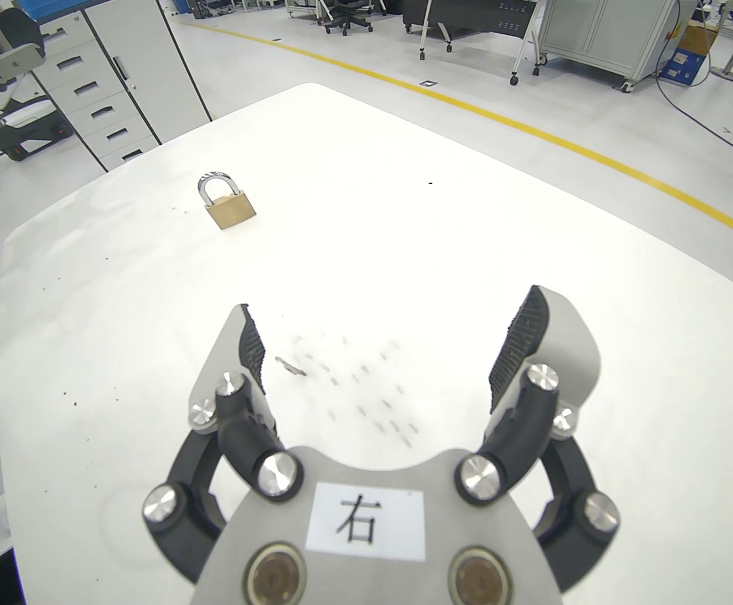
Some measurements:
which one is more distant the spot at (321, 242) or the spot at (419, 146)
the spot at (419, 146)
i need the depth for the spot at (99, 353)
approx. 24.5 centimeters
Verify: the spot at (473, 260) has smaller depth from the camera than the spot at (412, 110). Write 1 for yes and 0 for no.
1
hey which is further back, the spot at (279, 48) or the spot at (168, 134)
the spot at (279, 48)
